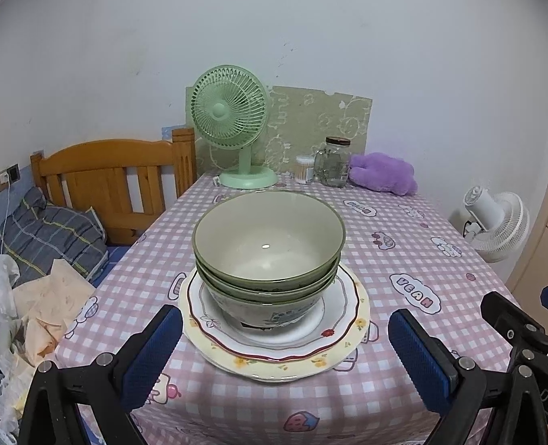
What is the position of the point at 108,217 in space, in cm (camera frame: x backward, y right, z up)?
(-89.8, -71.5, 3.0)

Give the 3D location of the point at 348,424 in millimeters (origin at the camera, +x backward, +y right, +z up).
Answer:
(-161, 66, -182)

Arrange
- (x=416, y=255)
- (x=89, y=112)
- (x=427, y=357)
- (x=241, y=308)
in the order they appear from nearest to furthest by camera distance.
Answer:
(x=427, y=357)
(x=241, y=308)
(x=416, y=255)
(x=89, y=112)

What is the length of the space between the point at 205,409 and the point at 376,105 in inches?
33.16

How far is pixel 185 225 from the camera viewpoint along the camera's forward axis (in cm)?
46.2

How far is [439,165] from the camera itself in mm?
742

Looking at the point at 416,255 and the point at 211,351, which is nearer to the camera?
the point at 211,351

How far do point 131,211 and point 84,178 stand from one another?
28.0 centimetres

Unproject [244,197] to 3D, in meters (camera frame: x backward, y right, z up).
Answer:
(-0.252, -0.030, 0.026)

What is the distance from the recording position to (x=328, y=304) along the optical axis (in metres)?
0.255

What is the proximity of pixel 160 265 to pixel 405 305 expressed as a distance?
1.201 ft

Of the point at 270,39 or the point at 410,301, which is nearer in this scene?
the point at 410,301

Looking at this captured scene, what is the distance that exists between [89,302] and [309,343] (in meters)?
0.296

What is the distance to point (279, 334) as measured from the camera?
0.225 m

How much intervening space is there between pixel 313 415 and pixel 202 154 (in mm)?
795

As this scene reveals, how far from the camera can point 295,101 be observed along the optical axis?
701mm

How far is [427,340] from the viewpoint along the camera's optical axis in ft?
0.238

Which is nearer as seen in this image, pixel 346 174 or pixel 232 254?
pixel 232 254

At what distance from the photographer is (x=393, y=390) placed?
0.607 ft

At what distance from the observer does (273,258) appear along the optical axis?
9.67 inches

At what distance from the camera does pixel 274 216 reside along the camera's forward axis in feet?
0.829

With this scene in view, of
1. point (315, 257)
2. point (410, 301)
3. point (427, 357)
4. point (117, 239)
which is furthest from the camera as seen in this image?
point (117, 239)

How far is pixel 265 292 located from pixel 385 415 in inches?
6.77
